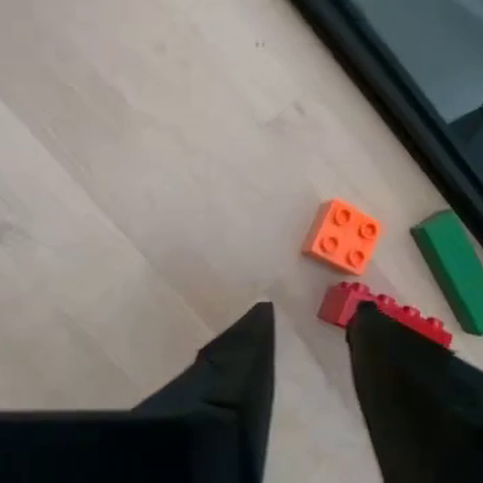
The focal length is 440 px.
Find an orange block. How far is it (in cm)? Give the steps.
Position in the image: (345, 230)
Opposite edges: (314, 223), (373, 249)
Size in pixels = √((373 − 314)² + (249 − 223)²) = 64 px
True size ≈ 3.4 cm
Depth = focal length × true size / size in pixels = 440 × 3.4 / 64 = 23.4 cm
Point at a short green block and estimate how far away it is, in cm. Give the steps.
Position in the image: (462, 277)
Opposite edges: (439, 285), (480, 263)
Size in pixels = √((480 − 439)² + (285 − 263)²) = 47 px
True size ≈ 2.7 cm
Depth = focal length × true size / size in pixels = 440 × 2.7 / 47 = 25.3 cm
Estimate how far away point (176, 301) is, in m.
0.23
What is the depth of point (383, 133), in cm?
26.2
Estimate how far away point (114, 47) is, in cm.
22.8
